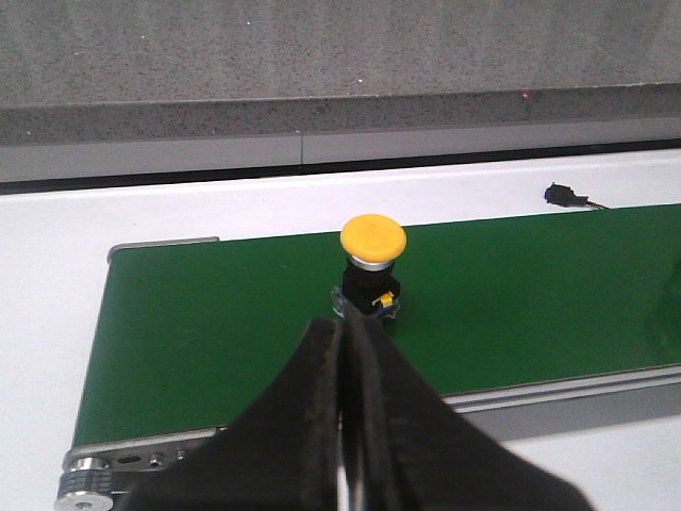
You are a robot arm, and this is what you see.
**Question:** Which one is farther, camera-wise: the point at (75, 298) or the point at (206, 399)?
(A) the point at (75, 298)
(B) the point at (206, 399)
**Answer:** (A) the point at (75, 298)

**Question:** How far from the camera would you say the point at (432, 297) is?
(A) 84.3 cm
(B) 55.2 cm
(C) 36.1 cm
**Answer:** (C) 36.1 cm

**Question:** Compared with the point at (123, 416), is the point at (100, 117) farther from the camera?
(A) No
(B) Yes
**Answer:** (B) Yes

**Question:** I need to know which is nearer the camera, the point at (87, 410) or the point at (389, 96).
(A) the point at (389, 96)
(B) the point at (87, 410)
**Answer:** (B) the point at (87, 410)

**Question:** Could you work out the distance between the point at (206, 399) and the point at (75, 298)?
(A) 40.4 cm
(B) 20.1 cm
(C) 81.1 cm
(D) 10.0 cm
**Answer:** (B) 20.1 cm

